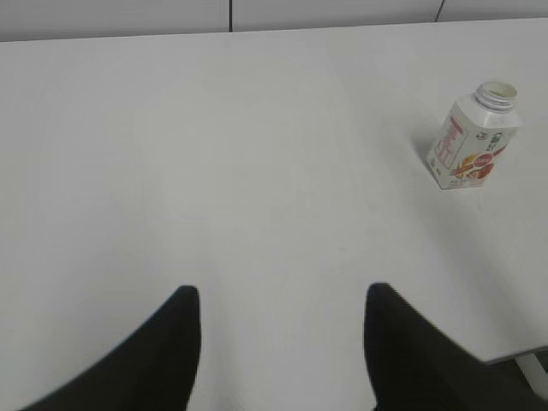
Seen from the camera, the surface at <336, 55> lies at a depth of 67 centimeters.
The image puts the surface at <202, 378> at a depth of 32 centimeters.
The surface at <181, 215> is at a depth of 43 centimeters.
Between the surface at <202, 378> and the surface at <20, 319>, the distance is 16 centimeters.
